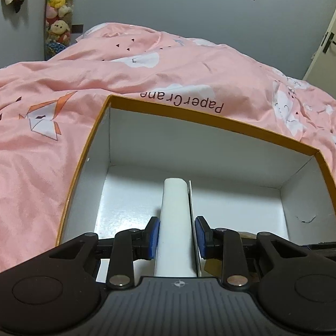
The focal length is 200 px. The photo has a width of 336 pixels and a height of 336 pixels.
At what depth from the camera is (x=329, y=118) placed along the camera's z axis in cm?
64.1

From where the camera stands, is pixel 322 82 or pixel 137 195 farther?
pixel 322 82

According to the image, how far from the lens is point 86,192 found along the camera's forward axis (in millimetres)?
172

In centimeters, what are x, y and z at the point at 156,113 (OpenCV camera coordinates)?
(-1.2, -5.8, 20.9)

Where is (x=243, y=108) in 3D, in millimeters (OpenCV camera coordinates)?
(161, -129, 399)

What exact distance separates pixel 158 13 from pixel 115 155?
1731mm

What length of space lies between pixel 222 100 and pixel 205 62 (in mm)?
123

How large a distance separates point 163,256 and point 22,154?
0.22 meters

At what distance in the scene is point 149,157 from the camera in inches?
10.48

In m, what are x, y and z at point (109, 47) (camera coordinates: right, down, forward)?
(-0.173, -0.352, 0.493)

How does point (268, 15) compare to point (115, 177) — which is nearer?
point (115, 177)

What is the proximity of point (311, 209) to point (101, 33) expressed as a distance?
84.4 cm

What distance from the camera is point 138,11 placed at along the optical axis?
1.35 metres

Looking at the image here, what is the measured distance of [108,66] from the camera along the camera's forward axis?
1.238ft

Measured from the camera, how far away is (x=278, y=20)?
1.25 meters

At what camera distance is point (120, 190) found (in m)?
0.26

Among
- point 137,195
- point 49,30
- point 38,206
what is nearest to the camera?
point 38,206

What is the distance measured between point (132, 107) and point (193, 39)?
2.776 ft

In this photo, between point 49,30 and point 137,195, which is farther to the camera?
point 49,30

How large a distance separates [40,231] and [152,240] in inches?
5.96

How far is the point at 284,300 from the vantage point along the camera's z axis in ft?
0.14

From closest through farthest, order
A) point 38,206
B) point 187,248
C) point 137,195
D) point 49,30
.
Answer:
point 187,248 → point 38,206 → point 137,195 → point 49,30

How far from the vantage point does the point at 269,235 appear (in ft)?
0.30
